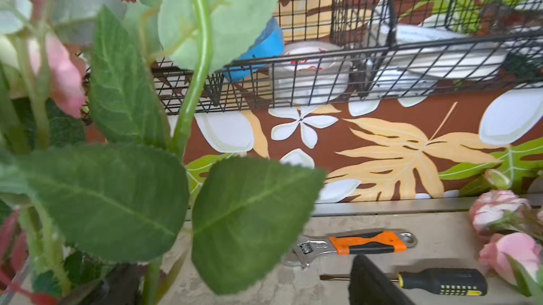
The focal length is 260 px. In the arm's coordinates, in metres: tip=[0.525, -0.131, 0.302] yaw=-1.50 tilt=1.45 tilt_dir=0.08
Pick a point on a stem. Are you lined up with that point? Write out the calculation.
Stem: at (149, 301)
Spot straight below the gripper: (245, 270)
Offset right in the image ≈ -0.035 m
Offset up in the image ≈ -0.008 m
Image right, in the arm's axes = (cos(yaw), sin(yaw)) = (cos(-1.50), sin(-1.50)) = (0.071, -0.997)
Image up, in the arm's axes = (-sin(yaw), cos(yaw)) = (0.997, 0.071)
Move = offset right × image right + offset up × image up = -0.035 × (0.071, -0.997) + (-0.008) × (0.997, 0.071) = (-0.010, 0.034) m
Goal = tip + move = (0.525, -0.131) + (-0.010, 0.034) = (0.515, -0.097) m
Distance to move = √((-0.010)² + 0.034²) = 0.035 m
Lined up (within 0.02 m)? 0.035 ≥ 0.02, so no
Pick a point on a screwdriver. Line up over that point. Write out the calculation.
Screwdriver: at (448, 281)
Spot straight below the gripper: (245, 270)
Offset right in the image ≈ 0.220 m
Offset up in the image ≈ 0.111 m, after correcting for the viewing angle (in raw pixels, the point is below the landing spot)
Image right, in the arm's axes = (cos(yaw), sin(yaw)) = (cos(-1.50), sin(-1.50)) = (0.071, -0.997)
Image up, in the arm's axes = (-sin(yaw), cos(yaw)) = (0.997, 0.071)
Move = offset right × image right + offset up × image up = 0.220 × (0.071, -0.997) + 0.111 × (0.997, 0.071) = (0.126, -0.211) m
Goal = tip + move = (0.525, -0.131) + (0.126, -0.211) = (0.651, -0.342) m
Distance to move = √(0.126² + (-0.211)²) = 0.246 m
Lined up before the move (within 0.02 m)? 0.246 ≥ 0.02, so no
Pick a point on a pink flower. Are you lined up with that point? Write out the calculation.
Pink flower: at (66, 65)
Spot straight below the gripper: (245, 270)
Offset right in the image ≈ -0.053 m
Offset up in the image ≈ 0.030 m
Image right, in the arm's axes = (cos(yaw), sin(yaw)) = (cos(-1.50), sin(-1.50)) = (0.071, -0.997)
Image up, in the arm's axes = (-sin(yaw), cos(yaw)) = (0.997, 0.071)
Move = offset right × image right + offset up × image up = -0.053 × (0.071, -0.997) + 0.030 × (0.997, 0.071) = (0.026, 0.055) m
Goal = tip + move = (0.525, -0.131) + (0.026, 0.055) = (0.551, -0.076) m
Distance to move = √(0.026² + 0.055²) = 0.061 m
Lined up (within 0.02 m)? 0.061 ≥ 0.02, so no
